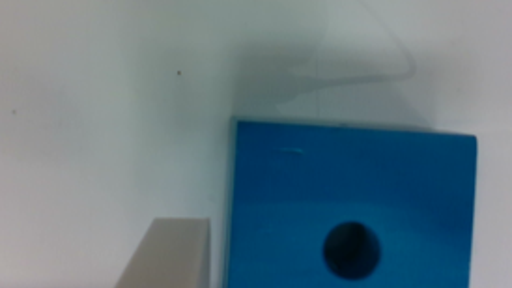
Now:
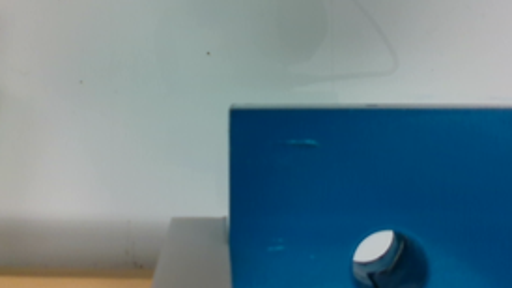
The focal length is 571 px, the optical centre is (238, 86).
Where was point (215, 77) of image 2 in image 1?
[189, 101]
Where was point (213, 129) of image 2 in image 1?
[188, 174]
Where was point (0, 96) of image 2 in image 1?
out of view
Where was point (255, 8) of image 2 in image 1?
[242, 6]
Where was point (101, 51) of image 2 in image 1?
[28, 68]
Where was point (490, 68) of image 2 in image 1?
out of view
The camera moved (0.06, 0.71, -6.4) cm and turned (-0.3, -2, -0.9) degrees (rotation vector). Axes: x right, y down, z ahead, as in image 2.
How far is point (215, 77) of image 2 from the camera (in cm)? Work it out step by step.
Match in image 1: (189, 101)
Lens distortion: small
Without the rotation = (189, 101) rotated by (0.3, 2, 0.9) degrees = (209, 97)
Disparity in y = 97 − 77 = 20 px
Pixels from centre = 97 − 86 = 11 px
Depth = (focal length × move down − pixels from centre × move ahead) / disparity = (571 × 0.71 − 11 × (-6.4)) / 20 = (405.41 − (-70.4)) / 20 = 475.81 / 20 = 23.8 cm
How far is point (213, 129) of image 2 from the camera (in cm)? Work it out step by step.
Match in image 1: (188, 174)
Lens distortion: small
Without the rotation = (188, 174) rotated by (0.3, 2, 0.9) degrees = (207, 170)
Disparity in y = 170 − 129 = 41 px
Pixels from centre = 170 − 86 = 84 px
Depth = (focal length × move down − pixels from centre × move ahead) / disparity = (571 × 0.71 − 84 × (-6.4)) / 41 = (405.41 − (-537.6)) / 41 = 943.01 / 41 = 23.0 cm
